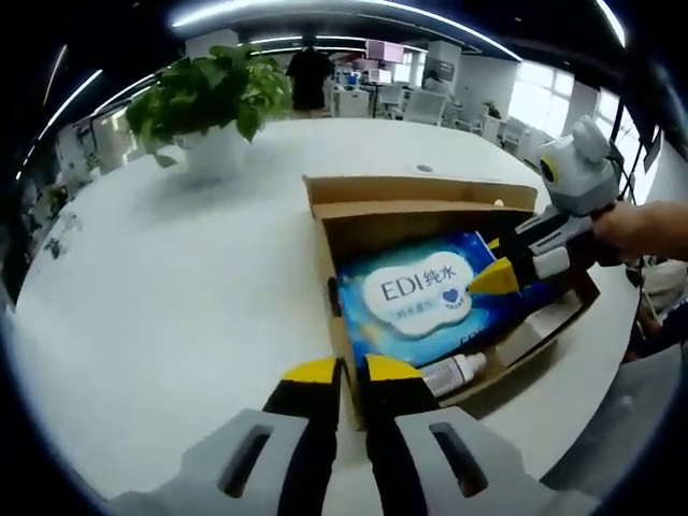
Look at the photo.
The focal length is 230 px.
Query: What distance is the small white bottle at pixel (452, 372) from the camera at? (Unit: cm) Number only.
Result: 15.2
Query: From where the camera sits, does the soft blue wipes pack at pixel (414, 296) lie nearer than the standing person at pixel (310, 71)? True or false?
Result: True
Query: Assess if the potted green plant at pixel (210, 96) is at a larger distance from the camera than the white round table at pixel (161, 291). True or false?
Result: True
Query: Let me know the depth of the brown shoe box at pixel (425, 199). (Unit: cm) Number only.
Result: 35.6
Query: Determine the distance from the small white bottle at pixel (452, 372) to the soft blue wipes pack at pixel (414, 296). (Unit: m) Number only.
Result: 0.075
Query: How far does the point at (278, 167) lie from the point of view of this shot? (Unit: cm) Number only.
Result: 45.9
